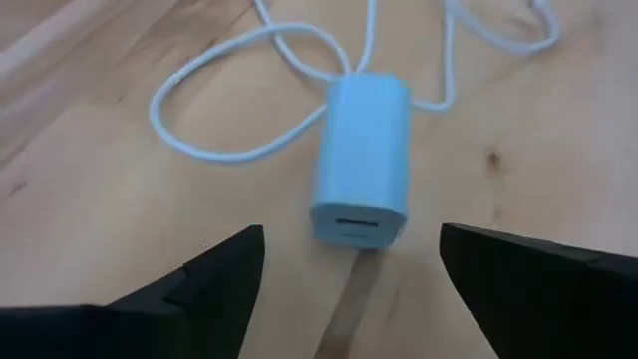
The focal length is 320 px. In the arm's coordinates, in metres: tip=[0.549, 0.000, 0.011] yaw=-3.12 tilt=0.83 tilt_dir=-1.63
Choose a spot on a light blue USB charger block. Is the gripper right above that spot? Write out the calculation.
Light blue USB charger block: pixel (361, 164)
Where the gripper would land: (352, 236)
Error right in the image ≈ 0.000 m
Error up in the image ≈ 0.016 m
Image right, in the arm's axes = (cos(yaw), sin(yaw)) = (cos(-3.12), sin(-3.12)) = (-1.000, -0.022)
Image up, in the arm's axes = (-sin(yaw), cos(yaw)) = (0.022, -1.000)
Move = error right × image right + error up × image up = 0.000 × (-1.000, -0.022) + 0.016 × (0.022, -1.000) = (0.000, -0.016) m
Goal = tip + move = (0.549, 0.000) + (0.000, -0.016) = (0.549, -0.016) m
Distance to move = √(0.000² + (-0.016)²) = 0.016 m
Lined up (within 0.02 m)? 0.016 < 0.02, so yes
